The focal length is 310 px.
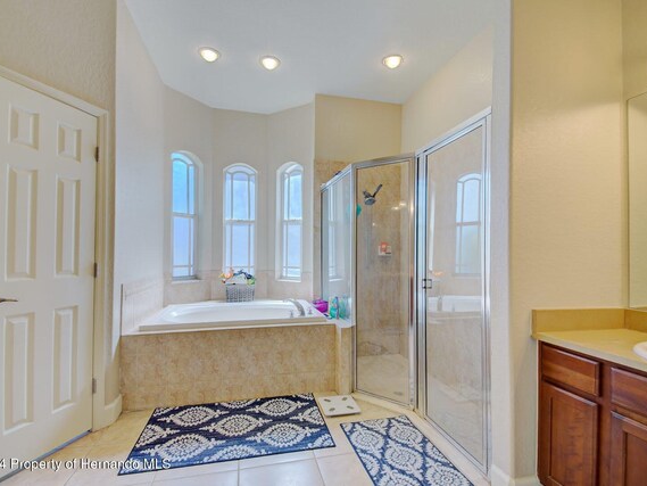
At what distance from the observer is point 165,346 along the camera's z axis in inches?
92.5

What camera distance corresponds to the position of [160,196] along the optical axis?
3.18m

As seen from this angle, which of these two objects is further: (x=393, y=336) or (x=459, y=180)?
(x=393, y=336)

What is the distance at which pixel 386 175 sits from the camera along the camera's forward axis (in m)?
2.64

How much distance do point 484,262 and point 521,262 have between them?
10.7 inches

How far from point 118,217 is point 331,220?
1865mm

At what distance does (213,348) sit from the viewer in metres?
2.43

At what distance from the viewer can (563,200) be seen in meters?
1.49

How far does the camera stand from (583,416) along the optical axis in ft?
4.09

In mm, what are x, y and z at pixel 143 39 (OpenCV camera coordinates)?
(-1468, -1666, 2571)

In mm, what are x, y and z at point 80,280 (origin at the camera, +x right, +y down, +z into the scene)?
(-1517, 234, 1966)

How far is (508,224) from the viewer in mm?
1446

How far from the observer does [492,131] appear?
1.56 meters

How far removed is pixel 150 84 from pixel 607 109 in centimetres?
336

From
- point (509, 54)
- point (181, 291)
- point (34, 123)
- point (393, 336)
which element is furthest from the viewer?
point (181, 291)

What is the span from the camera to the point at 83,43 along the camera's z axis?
6.50ft

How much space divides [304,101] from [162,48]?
1495 mm

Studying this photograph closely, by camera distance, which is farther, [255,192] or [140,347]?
[255,192]

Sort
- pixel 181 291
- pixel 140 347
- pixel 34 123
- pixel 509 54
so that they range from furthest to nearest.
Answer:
pixel 181 291, pixel 140 347, pixel 34 123, pixel 509 54

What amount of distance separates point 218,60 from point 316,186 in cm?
147

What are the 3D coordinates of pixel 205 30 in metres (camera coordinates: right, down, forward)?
(-0.90, -1.63, 2.40)

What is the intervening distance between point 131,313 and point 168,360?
18.9 inches

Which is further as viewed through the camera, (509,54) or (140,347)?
(140,347)
